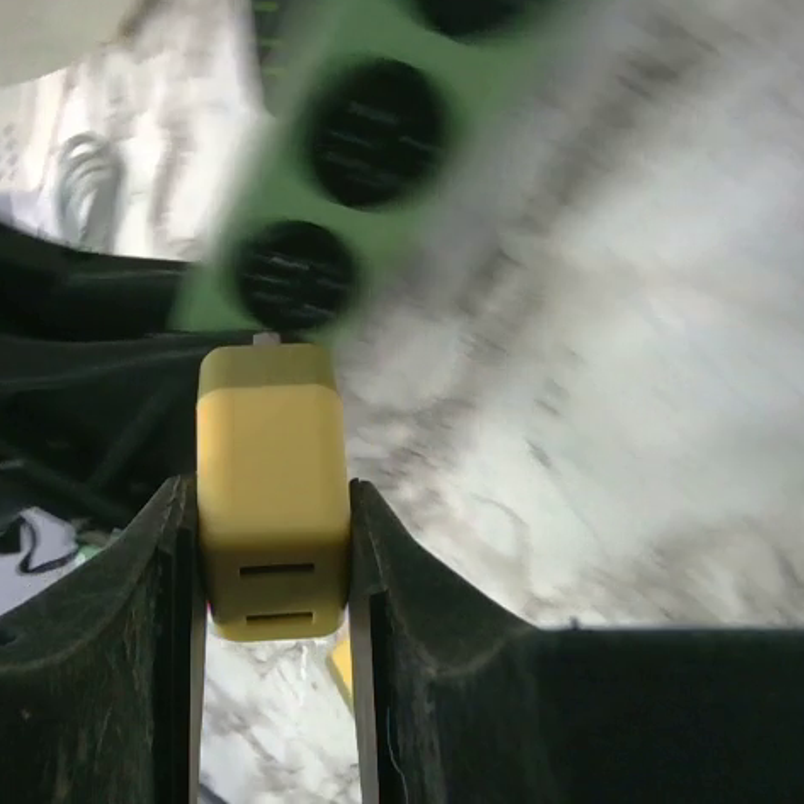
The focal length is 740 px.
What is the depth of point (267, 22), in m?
0.256
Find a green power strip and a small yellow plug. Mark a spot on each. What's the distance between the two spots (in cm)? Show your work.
Green power strip: at (415, 60), depth ≈ 15.5 cm
Small yellow plug: at (274, 514), depth ≈ 12.5 cm
Difference across the image ≈ 9.6 cm
Depth difference = 15.5 - 12.5 = 3.0 cm
Straight-line distance = √(difference across the image² + depth difference²) = √(9.6² + 3.0²) = 10.1 cm
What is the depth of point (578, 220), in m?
0.203
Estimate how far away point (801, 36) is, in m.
0.148
